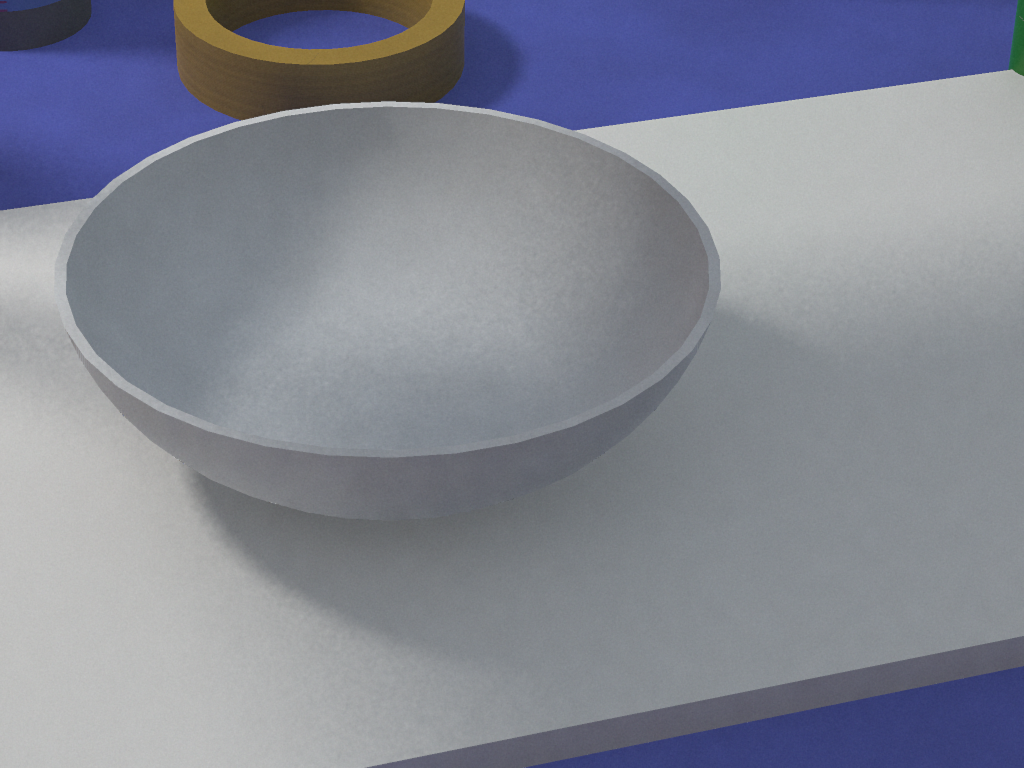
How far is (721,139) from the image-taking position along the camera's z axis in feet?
2.73

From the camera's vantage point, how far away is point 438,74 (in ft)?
2.84

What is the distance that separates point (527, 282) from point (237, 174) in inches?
3.40

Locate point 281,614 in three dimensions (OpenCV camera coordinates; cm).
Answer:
(-5.6, 5.6, 63.7)

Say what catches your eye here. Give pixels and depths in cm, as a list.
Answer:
- bowl (387,304): 73.9 cm

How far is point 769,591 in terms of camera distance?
2.122 ft

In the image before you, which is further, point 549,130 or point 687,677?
point 549,130

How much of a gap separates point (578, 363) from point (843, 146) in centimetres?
16.3

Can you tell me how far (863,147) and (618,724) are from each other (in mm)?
282

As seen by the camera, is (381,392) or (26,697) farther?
(381,392)

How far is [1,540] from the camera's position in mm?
659

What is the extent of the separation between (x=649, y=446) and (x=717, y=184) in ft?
0.46

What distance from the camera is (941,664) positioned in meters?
0.63

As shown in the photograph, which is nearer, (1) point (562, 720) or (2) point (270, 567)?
(1) point (562, 720)

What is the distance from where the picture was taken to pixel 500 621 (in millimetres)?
636

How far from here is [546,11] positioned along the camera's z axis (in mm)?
926

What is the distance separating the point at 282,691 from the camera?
0.61 metres

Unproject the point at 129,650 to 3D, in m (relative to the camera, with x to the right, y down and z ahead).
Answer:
(-0.091, 0.063, 0.625)
